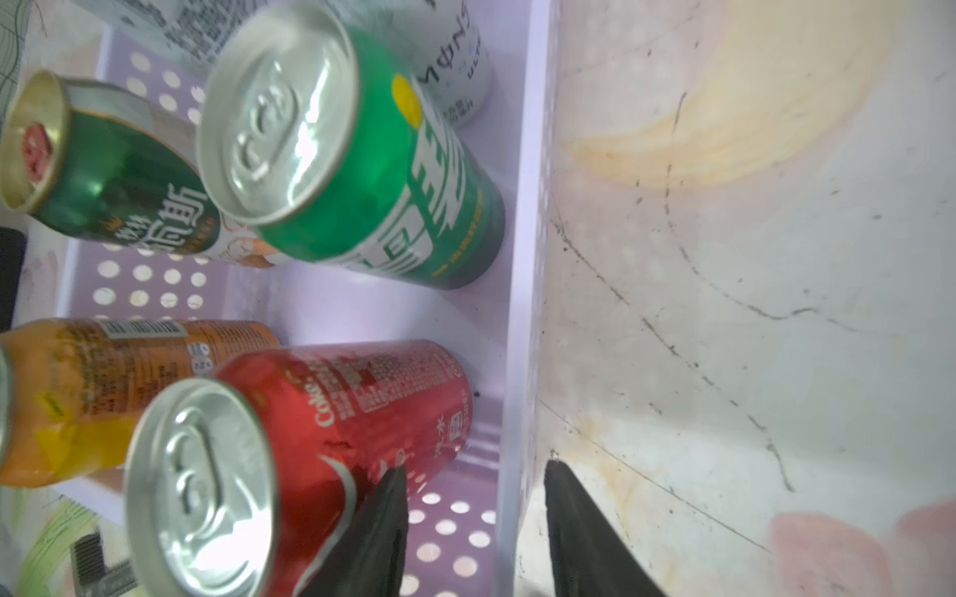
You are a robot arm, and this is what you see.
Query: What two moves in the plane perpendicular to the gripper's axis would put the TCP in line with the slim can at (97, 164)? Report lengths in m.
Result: 0.147 m to the left, 0.071 m up.
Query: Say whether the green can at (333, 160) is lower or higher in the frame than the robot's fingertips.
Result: Higher.
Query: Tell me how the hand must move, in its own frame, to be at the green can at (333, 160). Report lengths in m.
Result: 0.033 m to the left, 0.079 m up, 0.018 m forward.
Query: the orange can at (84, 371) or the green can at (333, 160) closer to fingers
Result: The green can.
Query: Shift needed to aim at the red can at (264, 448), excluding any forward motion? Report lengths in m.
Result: 0.048 m to the left, 0.024 m up.
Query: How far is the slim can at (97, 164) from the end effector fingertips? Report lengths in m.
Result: 0.179 m.
